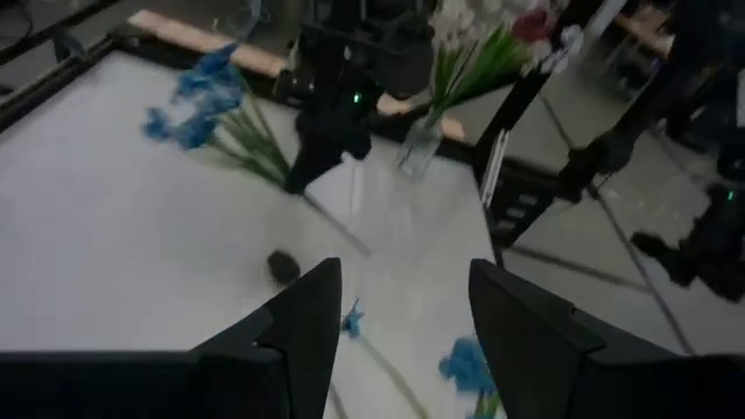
The answer for where the vase at (423, 140) is vertically in the image relative to the green flower stem at (399, 382) is up.
toward the vase at (423, 140), the camera-relative depth direction for the green flower stem at (399, 382): farther
